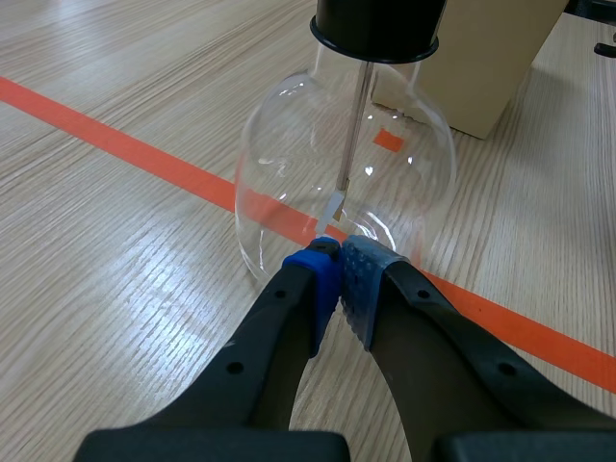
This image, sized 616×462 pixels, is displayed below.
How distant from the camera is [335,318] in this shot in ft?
0.599

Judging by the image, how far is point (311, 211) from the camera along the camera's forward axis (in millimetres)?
218

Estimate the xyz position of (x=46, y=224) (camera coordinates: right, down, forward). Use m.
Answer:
(-0.140, -0.007, 0.197)

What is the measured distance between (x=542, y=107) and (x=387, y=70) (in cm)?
30.3

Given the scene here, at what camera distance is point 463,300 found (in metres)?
0.197

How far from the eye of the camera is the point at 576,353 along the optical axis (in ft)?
0.606

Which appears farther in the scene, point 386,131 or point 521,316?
point 521,316

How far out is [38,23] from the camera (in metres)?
0.331

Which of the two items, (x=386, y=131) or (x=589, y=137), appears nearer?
(x=386, y=131)

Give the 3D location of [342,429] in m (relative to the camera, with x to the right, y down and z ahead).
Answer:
(0.012, 0.077, 0.152)

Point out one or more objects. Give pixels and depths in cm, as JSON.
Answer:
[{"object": "thin rod", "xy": [356, 115], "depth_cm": 12.2}, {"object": "cardboard box", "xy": [481, 67], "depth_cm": 25.8}]

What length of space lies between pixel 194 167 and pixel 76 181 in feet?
0.221

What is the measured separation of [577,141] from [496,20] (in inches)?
5.48

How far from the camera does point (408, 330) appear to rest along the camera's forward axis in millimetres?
89

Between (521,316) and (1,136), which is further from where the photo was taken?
(1,136)

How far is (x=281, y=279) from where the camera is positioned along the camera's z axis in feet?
0.318

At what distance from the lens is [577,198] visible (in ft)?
0.860

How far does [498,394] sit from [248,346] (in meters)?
0.044
